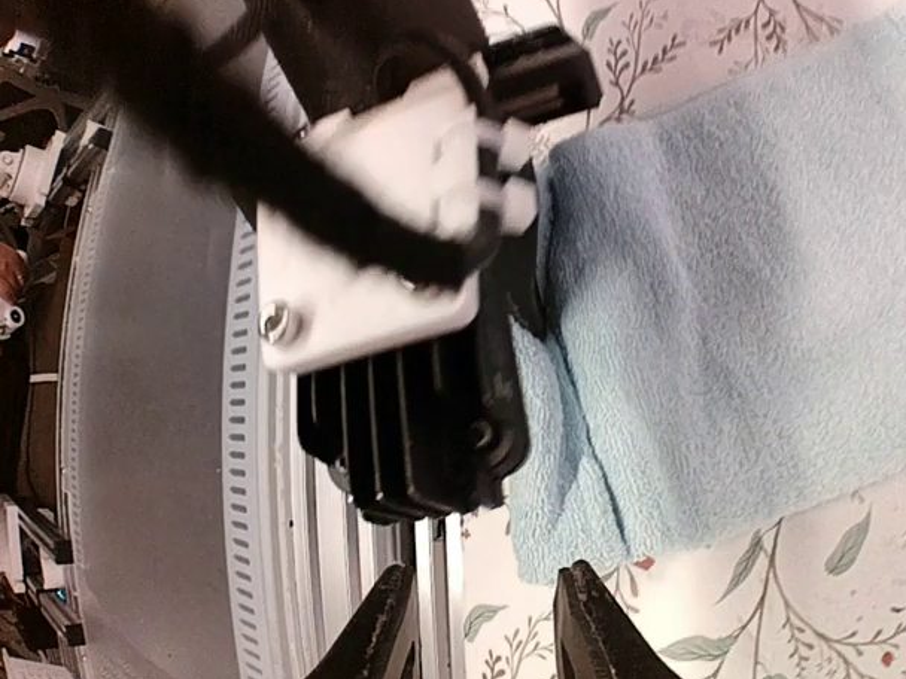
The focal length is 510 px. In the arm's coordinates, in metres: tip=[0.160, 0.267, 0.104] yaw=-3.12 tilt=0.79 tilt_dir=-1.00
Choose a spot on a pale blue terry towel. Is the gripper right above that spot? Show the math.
Pale blue terry towel: pixel (742, 364)
Spot straight below the gripper: (600, 513)
Offset right in the image ≈ 0.053 m
Offset up in the image ≈ 0.051 m
Image right, in the arm's axes = (cos(yaw), sin(yaw)) = (cos(-3.12), sin(-3.12)) = (-1.000, -0.022)
Image up, in the arm's axes = (-sin(yaw), cos(yaw)) = (0.022, -1.000)
Move = offset right * image right + offset up * image up = 0.053 * (-1.000, -0.022) + 0.051 * (0.022, -1.000) = (-0.052, -0.052) m
Goal = tip + move = (0.160, 0.267) + (-0.052, -0.052) = (0.108, 0.215) m
Distance to move = sqrt((-0.052)^2 + (-0.052)^2) = 0.074 m
Lined up (within 0.02 m)? 0.074 >= 0.02, so no
